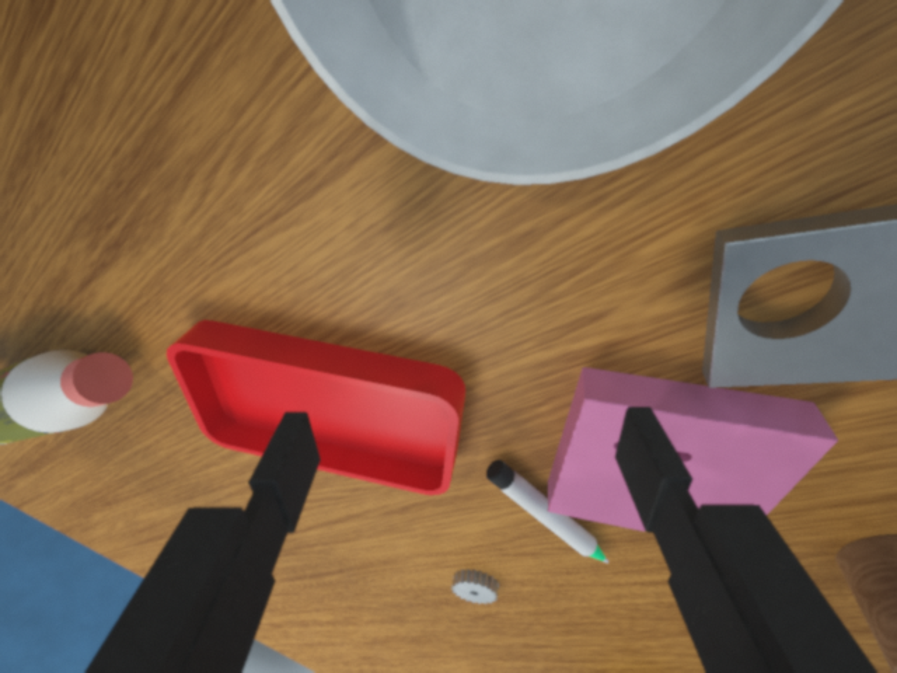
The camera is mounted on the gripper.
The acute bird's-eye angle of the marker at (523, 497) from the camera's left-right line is 44°.
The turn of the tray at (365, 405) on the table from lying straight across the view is 4°.
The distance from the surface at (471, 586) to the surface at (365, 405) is 21 cm.
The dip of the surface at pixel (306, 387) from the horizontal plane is 0°.
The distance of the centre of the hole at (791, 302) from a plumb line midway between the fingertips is 11 cm.
